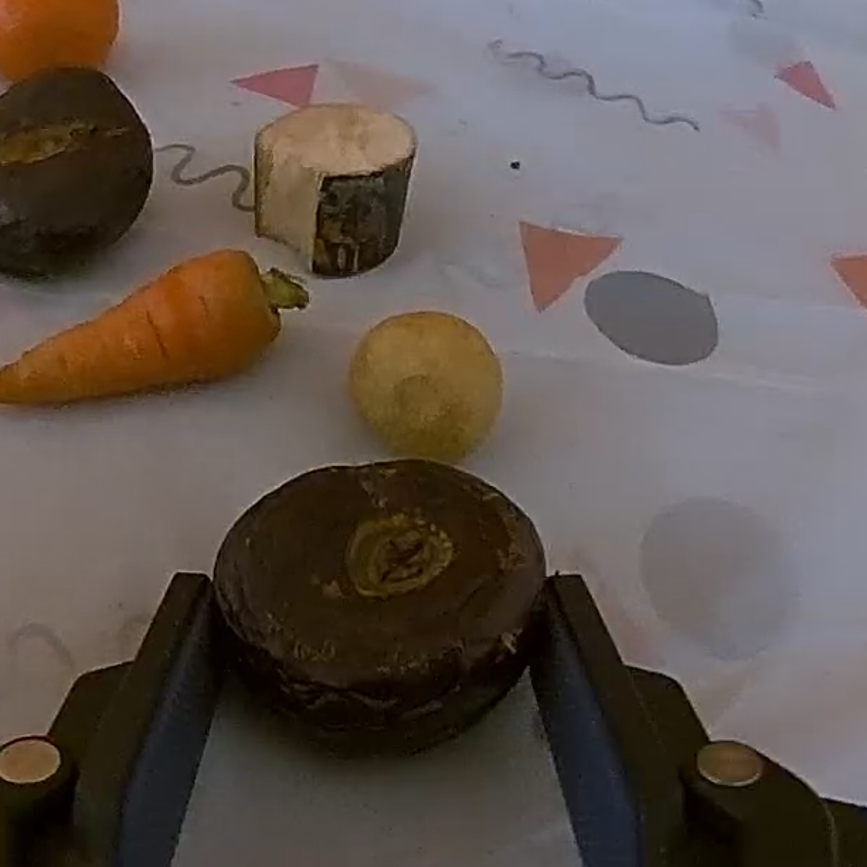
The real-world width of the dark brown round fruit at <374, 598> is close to four centimetres.
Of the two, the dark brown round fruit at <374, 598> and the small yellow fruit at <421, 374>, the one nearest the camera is the dark brown round fruit.
